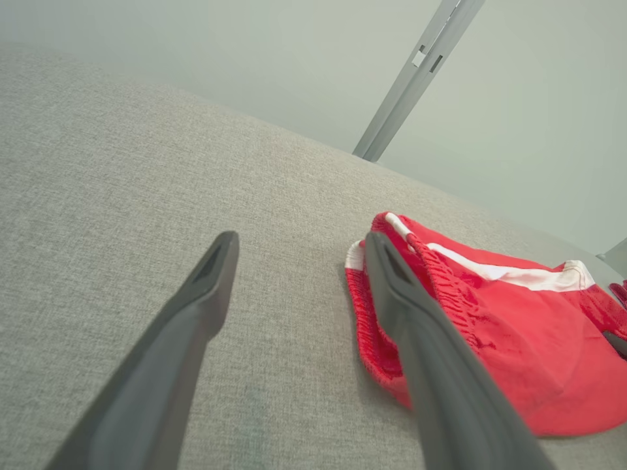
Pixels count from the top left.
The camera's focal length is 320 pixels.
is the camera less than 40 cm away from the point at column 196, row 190 yep
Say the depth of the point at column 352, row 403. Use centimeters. around 17.2 cm
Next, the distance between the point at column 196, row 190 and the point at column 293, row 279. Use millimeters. around 97 mm
